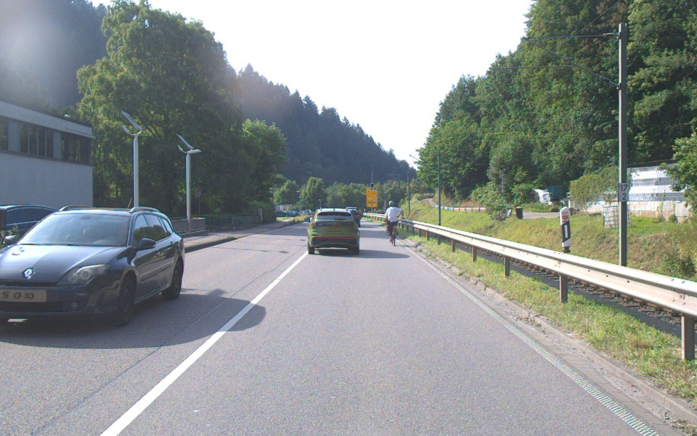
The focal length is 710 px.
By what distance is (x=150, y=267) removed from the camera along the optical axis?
10.5 meters

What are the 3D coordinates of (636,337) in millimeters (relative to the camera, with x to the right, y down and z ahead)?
(3019, 1191, 7384)

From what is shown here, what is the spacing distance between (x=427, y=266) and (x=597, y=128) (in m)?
61.8

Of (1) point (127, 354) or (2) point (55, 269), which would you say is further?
(2) point (55, 269)

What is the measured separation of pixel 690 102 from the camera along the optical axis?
203ft

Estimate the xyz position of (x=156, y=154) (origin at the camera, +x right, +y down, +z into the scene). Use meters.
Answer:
(-12.76, -4.03, 47.83)

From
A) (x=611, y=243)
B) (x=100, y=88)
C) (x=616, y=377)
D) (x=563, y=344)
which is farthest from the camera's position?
(x=100, y=88)

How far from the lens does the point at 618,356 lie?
23.3 feet

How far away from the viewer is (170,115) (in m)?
50.0

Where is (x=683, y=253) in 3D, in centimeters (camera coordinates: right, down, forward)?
(1087, 111, 2273)

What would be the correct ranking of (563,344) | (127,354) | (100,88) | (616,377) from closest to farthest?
(616,377), (127,354), (563,344), (100,88)

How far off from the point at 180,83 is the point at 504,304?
1620 inches

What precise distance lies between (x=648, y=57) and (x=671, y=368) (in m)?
66.0

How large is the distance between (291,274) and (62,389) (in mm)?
10733

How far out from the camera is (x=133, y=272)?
965 centimetres

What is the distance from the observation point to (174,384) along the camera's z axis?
6.23m

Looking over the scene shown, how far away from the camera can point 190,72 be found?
53952 millimetres

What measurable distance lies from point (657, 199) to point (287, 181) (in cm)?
4031

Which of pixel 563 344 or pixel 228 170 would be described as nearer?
pixel 563 344

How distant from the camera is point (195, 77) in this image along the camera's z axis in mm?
51622

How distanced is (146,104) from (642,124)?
48.6 m

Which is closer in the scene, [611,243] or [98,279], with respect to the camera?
[98,279]

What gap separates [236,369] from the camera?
22.4ft
